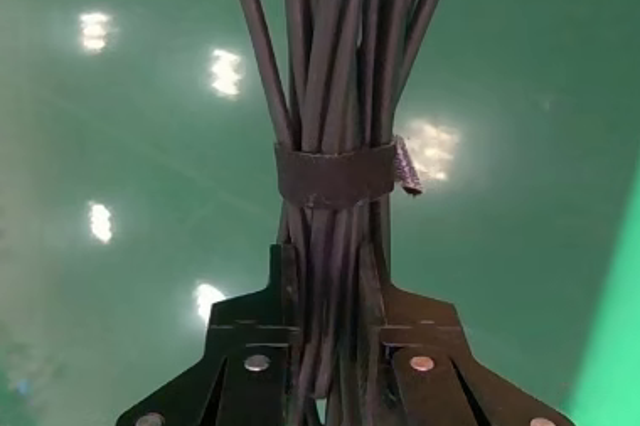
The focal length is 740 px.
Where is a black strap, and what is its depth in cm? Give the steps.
Location: (324, 181)
Opposite edges: (278, 178), (395, 176)
Size in pixels = sqrt((395 - 278)^2 + (178 - 176)^2) = 117 px
True size ≈ 2.3 cm
Distance = focal length * true size / size in pixels = 740 * 2.3 / 117 = 14.5 cm
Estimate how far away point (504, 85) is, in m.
0.479
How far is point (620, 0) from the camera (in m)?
0.414
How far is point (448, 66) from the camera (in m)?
0.507
